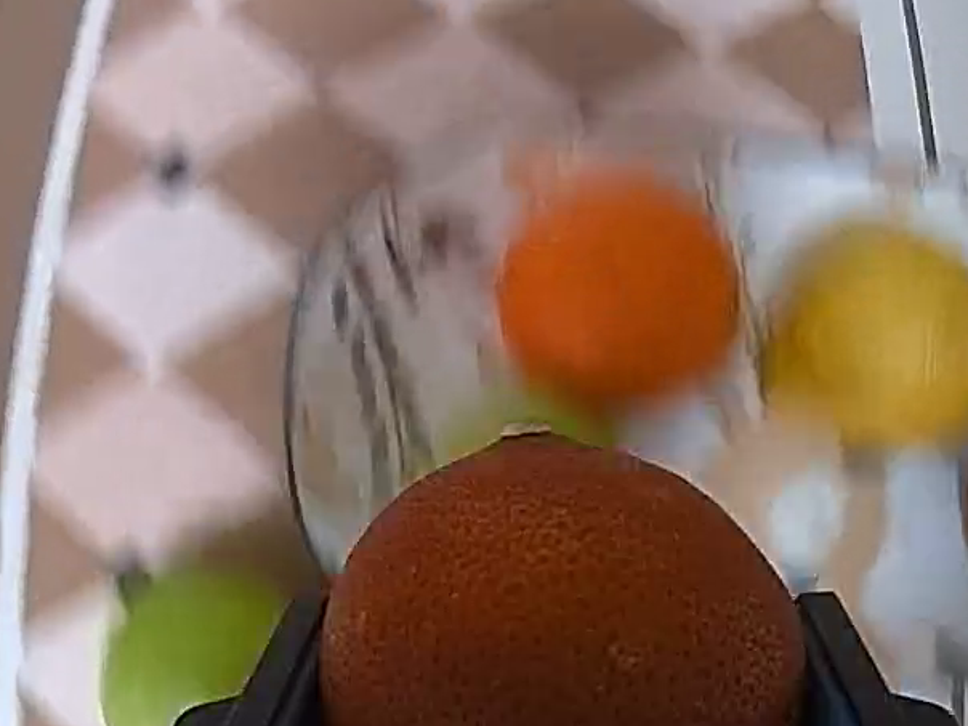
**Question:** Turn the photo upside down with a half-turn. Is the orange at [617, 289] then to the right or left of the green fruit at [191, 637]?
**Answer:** left

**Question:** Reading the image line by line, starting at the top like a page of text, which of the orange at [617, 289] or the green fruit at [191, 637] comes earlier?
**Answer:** the orange

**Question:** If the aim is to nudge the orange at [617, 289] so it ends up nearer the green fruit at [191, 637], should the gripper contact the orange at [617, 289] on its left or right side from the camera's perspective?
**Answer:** right

